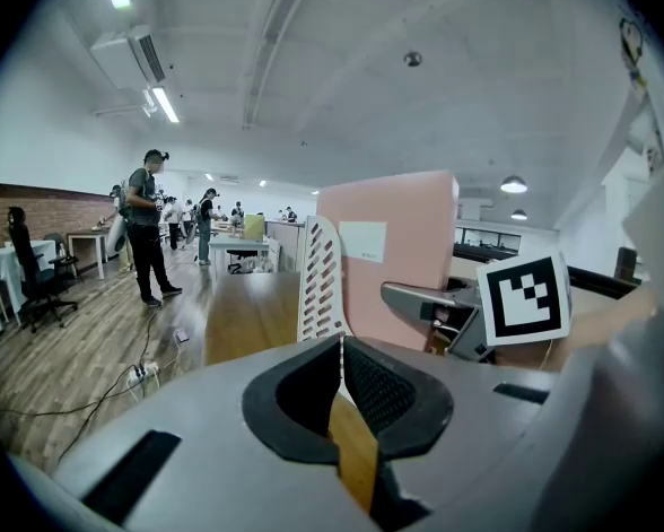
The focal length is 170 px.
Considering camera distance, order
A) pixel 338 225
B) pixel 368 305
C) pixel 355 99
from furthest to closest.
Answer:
pixel 355 99
pixel 338 225
pixel 368 305

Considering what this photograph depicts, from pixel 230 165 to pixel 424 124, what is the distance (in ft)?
16.03

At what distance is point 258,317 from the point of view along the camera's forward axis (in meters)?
0.52

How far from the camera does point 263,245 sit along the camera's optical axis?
1.80 meters

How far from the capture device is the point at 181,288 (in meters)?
2.05

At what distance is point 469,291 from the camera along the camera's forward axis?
14.6 centimetres

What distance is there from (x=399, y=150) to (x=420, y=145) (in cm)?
64.4

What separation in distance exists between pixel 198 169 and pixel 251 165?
1.50 m

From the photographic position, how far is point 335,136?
378.1 cm

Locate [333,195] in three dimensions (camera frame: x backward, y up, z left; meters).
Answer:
(-0.290, 0.125, -0.003)

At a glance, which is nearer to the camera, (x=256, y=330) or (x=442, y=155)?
(x=256, y=330)

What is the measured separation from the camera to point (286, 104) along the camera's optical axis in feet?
8.65

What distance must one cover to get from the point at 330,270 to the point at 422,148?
5.26 m

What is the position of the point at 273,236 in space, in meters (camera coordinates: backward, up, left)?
(-2.360, 0.417, 0.837)

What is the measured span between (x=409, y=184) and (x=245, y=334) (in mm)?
508

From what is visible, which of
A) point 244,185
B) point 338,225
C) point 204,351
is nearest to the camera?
point 338,225

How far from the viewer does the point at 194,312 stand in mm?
1672

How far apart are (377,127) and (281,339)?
4.58 m

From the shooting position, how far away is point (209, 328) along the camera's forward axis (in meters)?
0.42

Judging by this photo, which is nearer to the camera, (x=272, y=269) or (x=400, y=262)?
(x=400, y=262)

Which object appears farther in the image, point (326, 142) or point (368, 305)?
point (326, 142)

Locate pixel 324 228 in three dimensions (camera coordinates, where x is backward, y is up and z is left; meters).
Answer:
(-0.309, 0.069, 0.014)

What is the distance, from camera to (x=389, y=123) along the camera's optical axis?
9.882 feet
